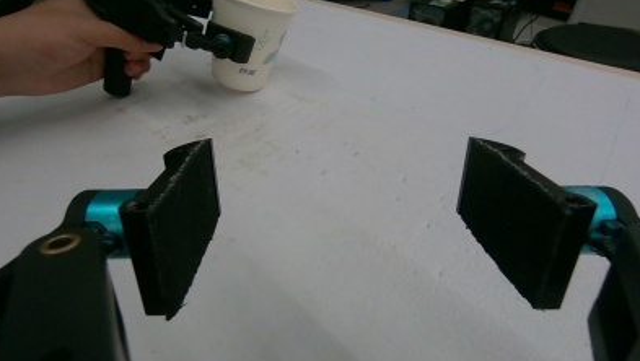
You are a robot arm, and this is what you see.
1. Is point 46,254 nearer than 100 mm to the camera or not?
yes
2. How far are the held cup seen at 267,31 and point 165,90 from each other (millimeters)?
126 mm
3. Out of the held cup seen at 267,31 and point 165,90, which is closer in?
the held cup seen at 267,31
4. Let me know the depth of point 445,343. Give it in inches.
6.4 in
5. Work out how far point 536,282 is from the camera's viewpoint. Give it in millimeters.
82 mm
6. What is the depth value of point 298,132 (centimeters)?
29.0 cm
